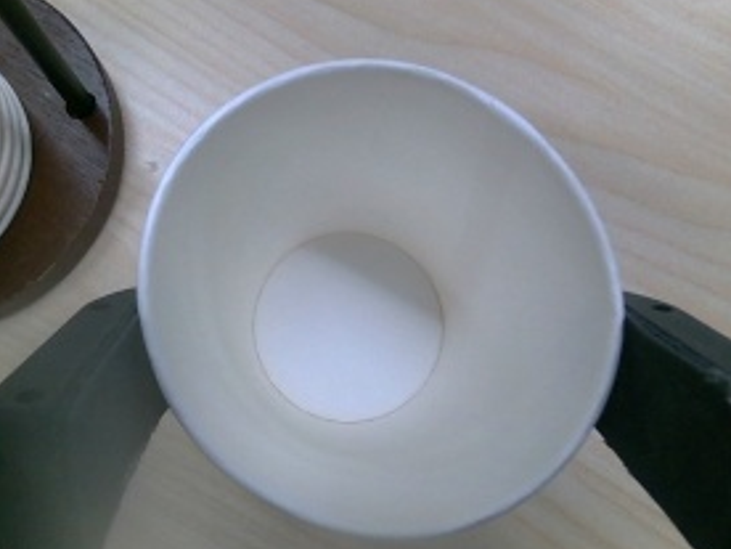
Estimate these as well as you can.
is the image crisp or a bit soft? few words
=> a bit soft, slightly grainy
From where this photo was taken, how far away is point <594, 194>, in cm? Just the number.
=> 17.7
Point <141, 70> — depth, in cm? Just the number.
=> 17.1
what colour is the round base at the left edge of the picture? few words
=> dark brown
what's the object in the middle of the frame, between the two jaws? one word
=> cup
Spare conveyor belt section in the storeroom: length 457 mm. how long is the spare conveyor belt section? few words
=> 457 mm
